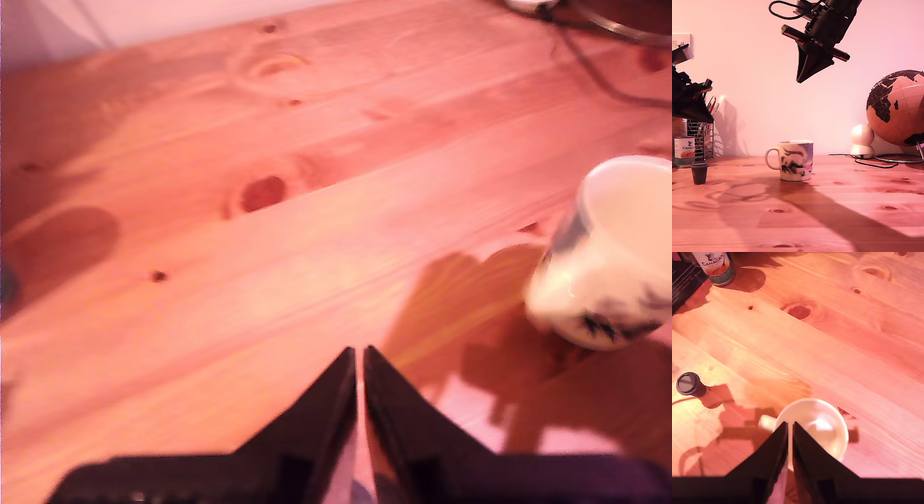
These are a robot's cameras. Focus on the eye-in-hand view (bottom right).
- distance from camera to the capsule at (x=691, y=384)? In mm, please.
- ~355 mm
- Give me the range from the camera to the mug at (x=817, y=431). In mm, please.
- ~288 mm
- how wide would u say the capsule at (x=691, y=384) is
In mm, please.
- ~45 mm
